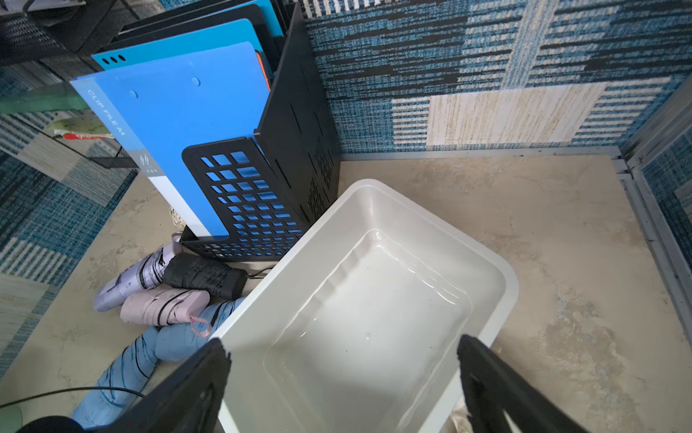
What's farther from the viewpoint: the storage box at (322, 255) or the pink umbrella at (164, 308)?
pink umbrella

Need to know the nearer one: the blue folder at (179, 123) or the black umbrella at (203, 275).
blue folder

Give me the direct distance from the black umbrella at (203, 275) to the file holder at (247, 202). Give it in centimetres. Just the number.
23.2

